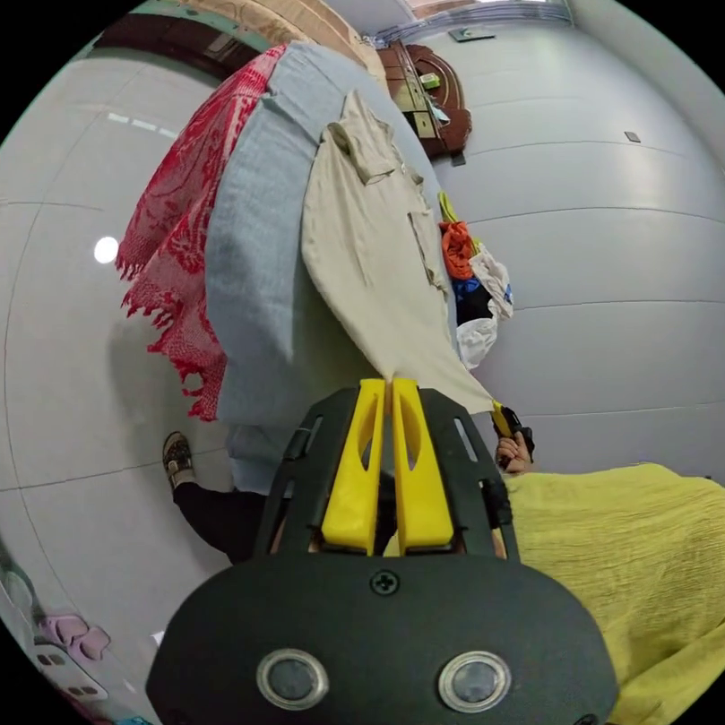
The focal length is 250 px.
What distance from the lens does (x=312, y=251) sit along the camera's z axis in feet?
0.96

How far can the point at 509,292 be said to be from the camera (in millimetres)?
1084

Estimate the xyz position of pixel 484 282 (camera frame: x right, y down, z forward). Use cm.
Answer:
(55.9, -38.3, 106.4)

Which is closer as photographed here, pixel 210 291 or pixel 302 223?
pixel 210 291

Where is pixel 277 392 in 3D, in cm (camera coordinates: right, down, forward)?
(-10.4, 3.5, 29.6)

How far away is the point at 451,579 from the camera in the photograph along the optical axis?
1.59 inches

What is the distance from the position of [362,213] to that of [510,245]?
4.308 feet

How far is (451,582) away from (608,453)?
1.71m

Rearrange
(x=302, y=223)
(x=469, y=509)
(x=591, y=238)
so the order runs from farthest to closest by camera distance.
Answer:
(x=591, y=238) → (x=302, y=223) → (x=469, y=509)

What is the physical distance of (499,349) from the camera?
4.372 ft

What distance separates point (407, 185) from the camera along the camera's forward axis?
677mm

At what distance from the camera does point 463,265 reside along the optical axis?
39.46 inches

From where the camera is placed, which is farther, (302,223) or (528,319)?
(528,319)

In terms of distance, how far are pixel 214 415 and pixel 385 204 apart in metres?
0.55

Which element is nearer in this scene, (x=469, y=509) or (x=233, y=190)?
(x=469, y=509)

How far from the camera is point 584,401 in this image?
1050mm

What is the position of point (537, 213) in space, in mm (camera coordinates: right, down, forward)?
(1039, -949, 1173)

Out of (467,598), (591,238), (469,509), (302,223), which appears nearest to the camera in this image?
(467,598)

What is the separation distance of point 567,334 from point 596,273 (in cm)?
41.9

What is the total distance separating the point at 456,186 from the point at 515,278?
0.79m

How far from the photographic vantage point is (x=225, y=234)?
0.676 feet

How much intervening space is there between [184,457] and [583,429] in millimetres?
1949

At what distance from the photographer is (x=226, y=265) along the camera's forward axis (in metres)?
0.22
